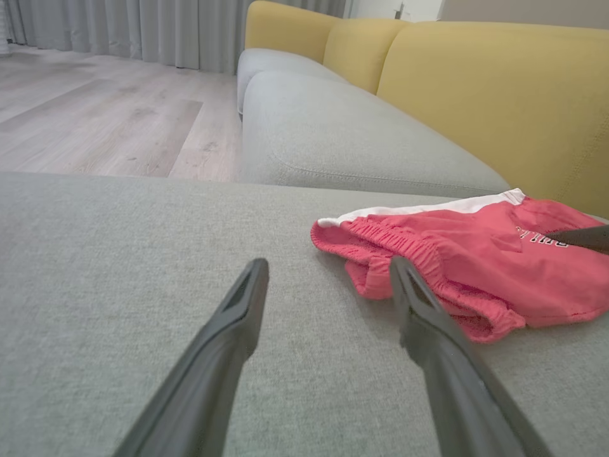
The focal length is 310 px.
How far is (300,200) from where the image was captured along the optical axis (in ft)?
1.062

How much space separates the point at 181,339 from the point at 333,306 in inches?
3.48

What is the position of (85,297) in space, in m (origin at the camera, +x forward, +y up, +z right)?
(0.178, -0.039, -0.122)

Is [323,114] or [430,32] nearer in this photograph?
[323,114]

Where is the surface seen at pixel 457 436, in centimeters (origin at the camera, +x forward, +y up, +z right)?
(5.8, -4.2, 3.1)

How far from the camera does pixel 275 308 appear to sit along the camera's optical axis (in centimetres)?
18.7

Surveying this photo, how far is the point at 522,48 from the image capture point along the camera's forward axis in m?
0.738

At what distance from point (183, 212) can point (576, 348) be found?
0.314 meters

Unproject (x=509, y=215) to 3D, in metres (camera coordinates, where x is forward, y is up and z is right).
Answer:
(0.309, 0.014, 0.215)

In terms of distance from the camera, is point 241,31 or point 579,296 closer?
point 579,296

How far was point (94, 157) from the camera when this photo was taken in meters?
1.197

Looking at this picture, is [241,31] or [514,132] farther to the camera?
[241,31]

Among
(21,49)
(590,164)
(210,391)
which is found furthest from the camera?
(21,49)

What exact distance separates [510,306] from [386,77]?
149.5 cm

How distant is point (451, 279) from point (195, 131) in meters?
1.662

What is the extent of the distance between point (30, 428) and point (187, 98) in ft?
7.766

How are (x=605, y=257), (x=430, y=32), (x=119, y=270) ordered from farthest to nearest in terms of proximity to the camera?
(x=430, y=32) > (x=605, y=257) > (x=119, y=270)

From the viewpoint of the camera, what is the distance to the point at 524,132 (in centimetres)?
69.3

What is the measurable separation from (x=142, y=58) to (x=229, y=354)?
380.0 cm

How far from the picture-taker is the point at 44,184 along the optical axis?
291 mm

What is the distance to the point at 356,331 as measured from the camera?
18.0 cm

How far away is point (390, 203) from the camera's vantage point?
358mm

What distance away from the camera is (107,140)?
1.347 metres
